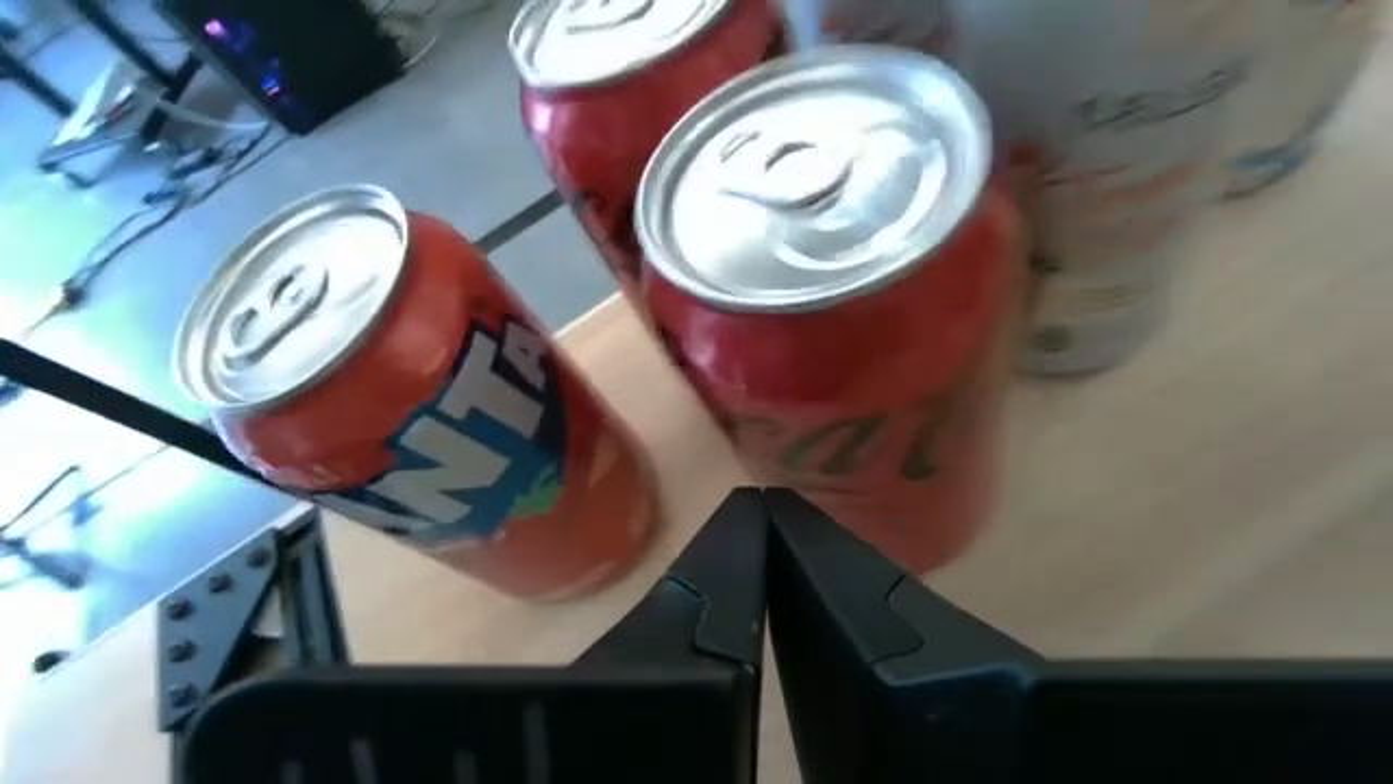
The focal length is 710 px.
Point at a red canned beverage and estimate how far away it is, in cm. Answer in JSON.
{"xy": [375, 369], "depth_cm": 13.2}
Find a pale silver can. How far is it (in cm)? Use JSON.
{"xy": [1104, 79], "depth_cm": 11.9}
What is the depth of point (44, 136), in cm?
302.2
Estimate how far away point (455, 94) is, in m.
2.250
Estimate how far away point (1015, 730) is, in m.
0.038
